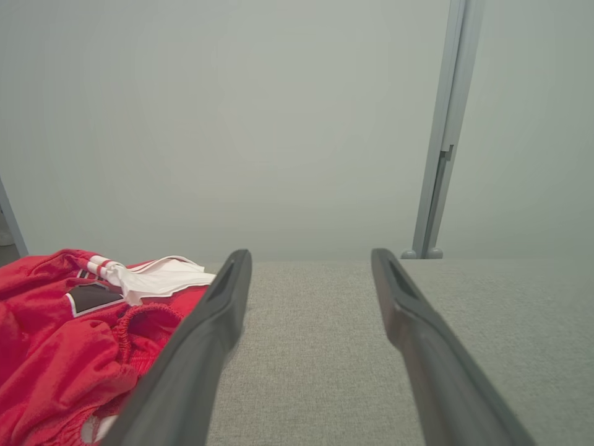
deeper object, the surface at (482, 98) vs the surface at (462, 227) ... The surface at (462, 227).
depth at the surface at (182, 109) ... 0.657 meters.
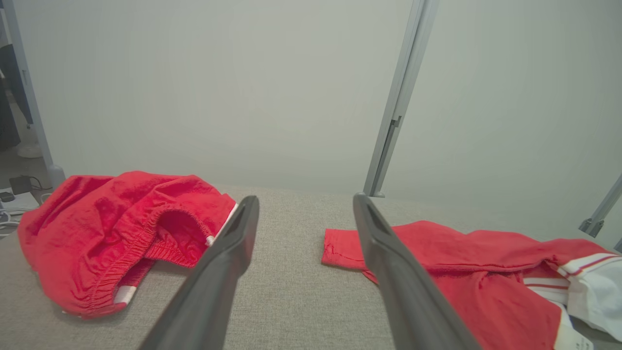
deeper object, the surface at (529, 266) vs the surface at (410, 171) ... The surface at (410, 171).
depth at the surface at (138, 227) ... 0.238 meters.
